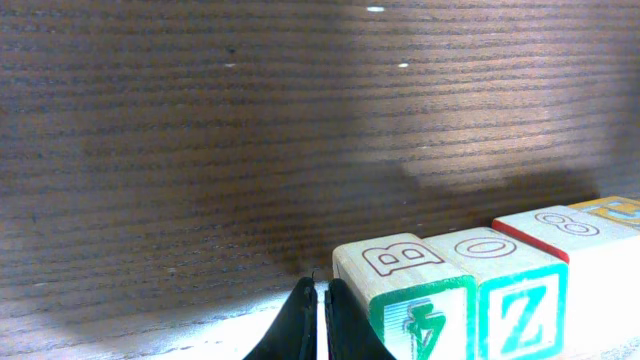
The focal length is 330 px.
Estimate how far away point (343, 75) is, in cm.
9.4
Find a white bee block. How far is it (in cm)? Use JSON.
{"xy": [592, 241], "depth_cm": 9.5}
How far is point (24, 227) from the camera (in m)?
0.079
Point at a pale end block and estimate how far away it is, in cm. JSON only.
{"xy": [414, 291], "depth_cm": 7.8}
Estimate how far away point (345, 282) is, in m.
0.090
